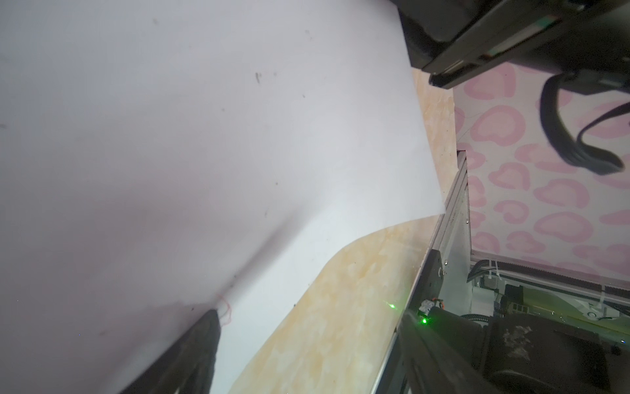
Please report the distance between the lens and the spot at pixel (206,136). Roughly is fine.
0.08 metres.

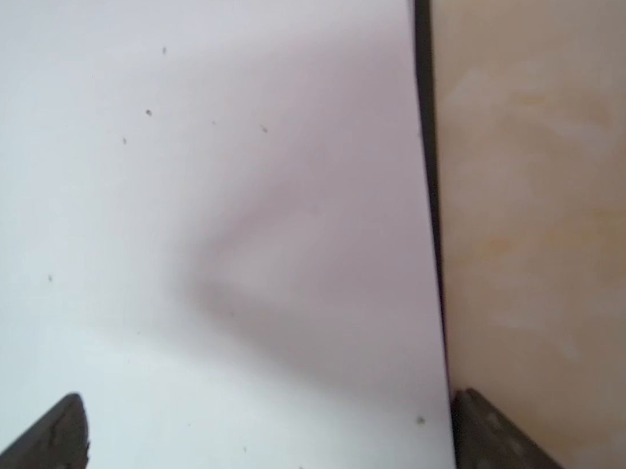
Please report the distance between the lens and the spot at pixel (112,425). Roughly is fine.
0.14 metres.

